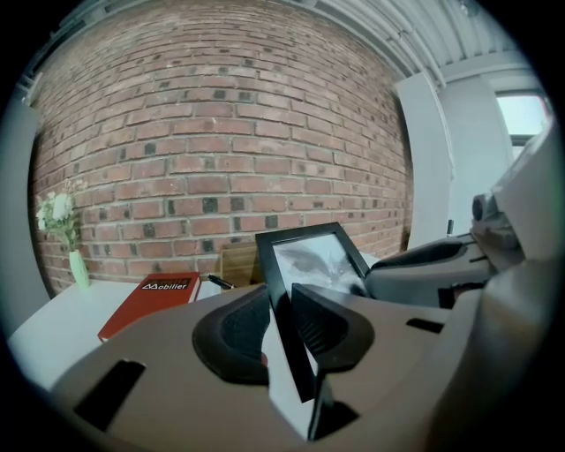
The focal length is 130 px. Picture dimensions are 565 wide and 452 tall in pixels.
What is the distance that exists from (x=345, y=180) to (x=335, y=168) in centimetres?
6.8

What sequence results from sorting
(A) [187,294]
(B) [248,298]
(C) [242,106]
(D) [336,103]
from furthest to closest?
(D) [336,103] → (C) [242,106] → (A) [187,294] → (B) [248,298]

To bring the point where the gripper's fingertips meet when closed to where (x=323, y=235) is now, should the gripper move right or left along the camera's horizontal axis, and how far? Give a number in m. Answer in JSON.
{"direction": "right", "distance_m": 0.038}

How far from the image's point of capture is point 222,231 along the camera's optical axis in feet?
1.19

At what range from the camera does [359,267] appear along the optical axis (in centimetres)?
12.7

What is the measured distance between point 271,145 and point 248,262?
1.154 feet

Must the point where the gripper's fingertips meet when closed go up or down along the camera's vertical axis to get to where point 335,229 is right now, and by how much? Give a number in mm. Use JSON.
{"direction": "up", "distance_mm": 45}

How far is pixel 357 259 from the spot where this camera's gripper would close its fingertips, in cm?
8.0

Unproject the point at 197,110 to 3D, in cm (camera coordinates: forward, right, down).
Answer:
(28.1, -24.4, -32.8)

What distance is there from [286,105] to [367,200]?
0.53 metres

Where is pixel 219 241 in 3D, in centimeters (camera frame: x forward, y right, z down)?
(36.4, -17.8, 5.4)

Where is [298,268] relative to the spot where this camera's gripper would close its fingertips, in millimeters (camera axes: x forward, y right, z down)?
(12, 9, -9)

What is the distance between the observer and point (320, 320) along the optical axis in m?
0.07

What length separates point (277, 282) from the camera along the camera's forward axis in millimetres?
113

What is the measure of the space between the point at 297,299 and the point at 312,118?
0.55 meters

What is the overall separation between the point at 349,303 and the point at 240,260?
12.13 inches

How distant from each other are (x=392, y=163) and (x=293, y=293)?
3.064ft

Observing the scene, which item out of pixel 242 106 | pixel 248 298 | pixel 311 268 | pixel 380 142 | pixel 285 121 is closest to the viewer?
pixel 248 298

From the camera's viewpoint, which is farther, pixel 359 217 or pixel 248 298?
pixel 359 217

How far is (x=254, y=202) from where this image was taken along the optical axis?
1.263 ft

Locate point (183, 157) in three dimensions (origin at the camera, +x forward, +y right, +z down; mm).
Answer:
(296, -267, -179)

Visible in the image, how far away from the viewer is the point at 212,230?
0.35 m

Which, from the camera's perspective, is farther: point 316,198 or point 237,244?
point 316,198

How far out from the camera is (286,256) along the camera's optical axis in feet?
0.41

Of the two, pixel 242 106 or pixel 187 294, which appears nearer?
pixel 187 294

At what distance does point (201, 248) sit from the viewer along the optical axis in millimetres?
348

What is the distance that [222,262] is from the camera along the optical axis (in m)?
0.28
